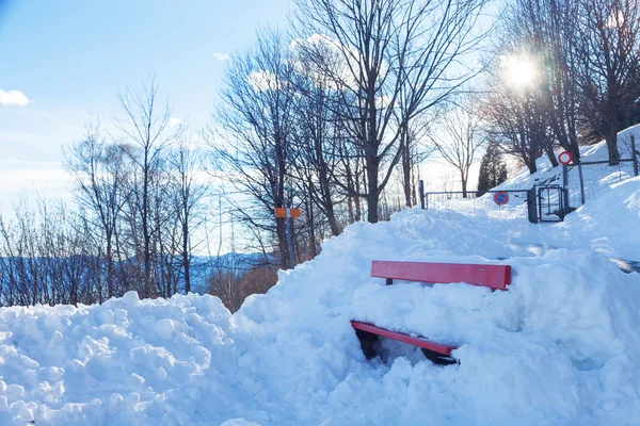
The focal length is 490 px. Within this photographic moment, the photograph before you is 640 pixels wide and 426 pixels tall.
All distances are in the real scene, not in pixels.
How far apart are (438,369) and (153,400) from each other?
8.40 feet

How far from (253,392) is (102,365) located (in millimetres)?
1492

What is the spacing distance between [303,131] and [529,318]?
1501cm

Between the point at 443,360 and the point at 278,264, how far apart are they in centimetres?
2053

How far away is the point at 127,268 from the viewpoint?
23047 mm

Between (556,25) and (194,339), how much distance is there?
75.4 feet

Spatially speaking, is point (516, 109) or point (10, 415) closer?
point (10, 415)

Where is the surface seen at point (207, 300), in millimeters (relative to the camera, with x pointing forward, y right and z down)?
(6512, -1490, 1165)

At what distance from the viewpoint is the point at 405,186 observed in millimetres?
21906

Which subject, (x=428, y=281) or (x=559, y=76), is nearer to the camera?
(x=428, y=281)

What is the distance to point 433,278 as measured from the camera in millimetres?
5375

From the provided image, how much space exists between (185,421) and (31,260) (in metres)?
16.5

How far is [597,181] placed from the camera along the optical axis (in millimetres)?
21656

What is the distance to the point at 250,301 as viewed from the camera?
23.0 feet

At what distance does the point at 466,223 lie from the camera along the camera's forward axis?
46.1 feet

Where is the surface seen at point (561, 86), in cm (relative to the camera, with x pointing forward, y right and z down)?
(2409, 1184, -619)

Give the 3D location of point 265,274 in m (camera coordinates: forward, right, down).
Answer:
(24.45, -2.73, 3.05)

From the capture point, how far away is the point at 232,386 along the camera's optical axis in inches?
201

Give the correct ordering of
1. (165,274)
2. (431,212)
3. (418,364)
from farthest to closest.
(165,274) > (431,212) > (418,364)

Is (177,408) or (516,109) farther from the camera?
(516,109)

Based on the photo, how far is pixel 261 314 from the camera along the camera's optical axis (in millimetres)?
6852

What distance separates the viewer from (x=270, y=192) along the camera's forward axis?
26.1 metres

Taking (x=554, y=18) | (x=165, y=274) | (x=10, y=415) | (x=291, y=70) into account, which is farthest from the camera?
(x=165, y=274)
